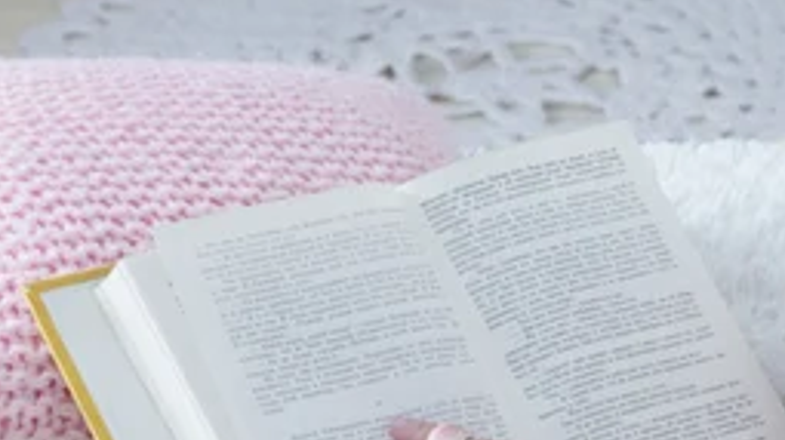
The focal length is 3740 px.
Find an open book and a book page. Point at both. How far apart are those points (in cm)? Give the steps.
Open book: at (395, 336), depth ≈ 160.3 cm
Book page: at (334, 380), depth ≈ 158.2 cm
Difference in the image plane ≈ 3.0 cm
Depth difference = 160.3 - 158.2 = 2.1 cm
Total distance = √(difference in the image plane² + depth difference²) = √(3.0² + 2.1²) = 3.7 cm
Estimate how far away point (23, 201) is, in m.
1.64
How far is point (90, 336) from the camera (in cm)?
158.3
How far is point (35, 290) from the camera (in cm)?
158.2
